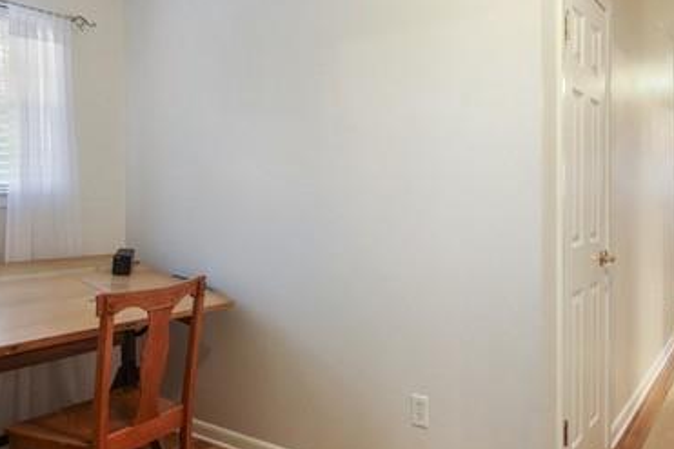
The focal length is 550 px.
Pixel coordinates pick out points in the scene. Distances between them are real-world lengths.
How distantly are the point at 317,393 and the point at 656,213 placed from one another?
8.29ft

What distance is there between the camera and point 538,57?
1713 millimetres

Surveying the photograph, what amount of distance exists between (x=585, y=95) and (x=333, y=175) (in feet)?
3.63

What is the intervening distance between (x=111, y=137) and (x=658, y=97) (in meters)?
3.48

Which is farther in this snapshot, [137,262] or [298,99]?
[137,262]

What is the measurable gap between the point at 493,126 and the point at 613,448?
1764mm

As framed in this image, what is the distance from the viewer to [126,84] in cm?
337

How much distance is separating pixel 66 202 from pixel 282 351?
1454 mm

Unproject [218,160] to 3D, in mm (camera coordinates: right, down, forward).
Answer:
(-559, -318, 2833)

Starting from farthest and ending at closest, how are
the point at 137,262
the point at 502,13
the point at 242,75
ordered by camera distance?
the point at 137,262 → the point at 242,75 → the point at 502,13

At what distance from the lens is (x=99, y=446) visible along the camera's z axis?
1.92 meters

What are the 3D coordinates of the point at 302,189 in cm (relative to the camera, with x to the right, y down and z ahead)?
(-14, -15, 245)

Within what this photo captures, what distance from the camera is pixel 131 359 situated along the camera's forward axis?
2.69 metres

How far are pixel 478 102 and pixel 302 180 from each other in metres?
0.90

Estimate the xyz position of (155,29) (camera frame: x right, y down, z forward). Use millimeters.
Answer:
(-966, -1069, 3178)

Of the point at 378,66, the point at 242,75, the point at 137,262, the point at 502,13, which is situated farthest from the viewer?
the point at 137,262

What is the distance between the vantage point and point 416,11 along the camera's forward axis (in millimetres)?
2020

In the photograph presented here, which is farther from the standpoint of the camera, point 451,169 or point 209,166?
point 209,166

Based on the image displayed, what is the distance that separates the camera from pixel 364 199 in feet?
7.30

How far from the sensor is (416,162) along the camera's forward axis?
2054 mm

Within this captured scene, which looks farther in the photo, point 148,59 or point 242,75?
point 148,59

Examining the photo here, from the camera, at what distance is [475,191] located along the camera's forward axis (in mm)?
1896

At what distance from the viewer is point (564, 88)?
187 centimetres
